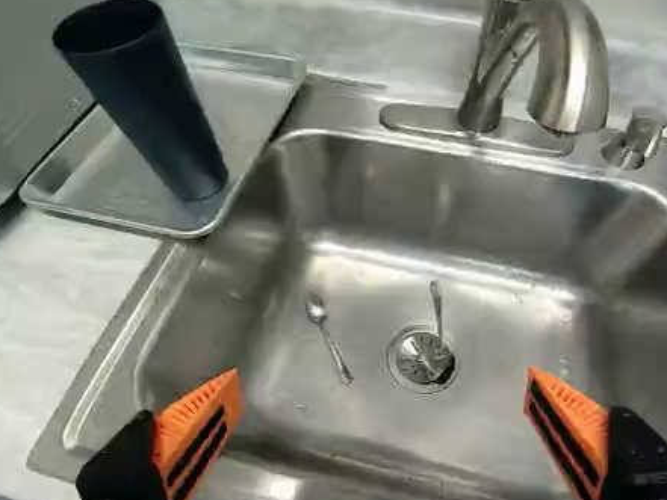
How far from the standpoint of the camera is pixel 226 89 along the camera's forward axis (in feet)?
1.902

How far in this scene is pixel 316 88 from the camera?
567 mm

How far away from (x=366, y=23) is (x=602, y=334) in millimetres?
523

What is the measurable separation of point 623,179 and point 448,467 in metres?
0.410

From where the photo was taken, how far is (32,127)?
1.491 feet

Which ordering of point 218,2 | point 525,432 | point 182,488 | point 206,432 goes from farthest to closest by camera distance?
1. point 218,2
2. point 525,432
3. point 206,432
4. point 182,488

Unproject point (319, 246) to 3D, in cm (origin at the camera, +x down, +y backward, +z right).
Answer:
(-0.2, -61.1, -2.1)

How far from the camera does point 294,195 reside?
57.5 cm

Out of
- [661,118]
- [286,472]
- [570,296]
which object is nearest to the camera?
[286,472]

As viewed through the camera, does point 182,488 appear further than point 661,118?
No

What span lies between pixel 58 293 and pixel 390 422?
0.370 meters

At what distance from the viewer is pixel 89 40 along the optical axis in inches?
14.02

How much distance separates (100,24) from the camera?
1.175ft

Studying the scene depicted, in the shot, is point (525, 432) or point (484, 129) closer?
point (525, 432)

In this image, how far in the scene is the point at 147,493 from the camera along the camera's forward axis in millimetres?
111

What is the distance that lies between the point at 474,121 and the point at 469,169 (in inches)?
2.31

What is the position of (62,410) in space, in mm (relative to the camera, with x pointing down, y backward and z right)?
(141, -328, -235)

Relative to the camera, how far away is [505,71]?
0.388 meters

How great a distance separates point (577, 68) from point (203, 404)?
28.6 cm

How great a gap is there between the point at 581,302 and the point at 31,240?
0.707m

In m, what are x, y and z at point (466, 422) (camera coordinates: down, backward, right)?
(0.187, -0.357, 0.143)

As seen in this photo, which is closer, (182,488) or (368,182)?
(182,488)

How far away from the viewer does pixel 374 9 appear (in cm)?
50.4
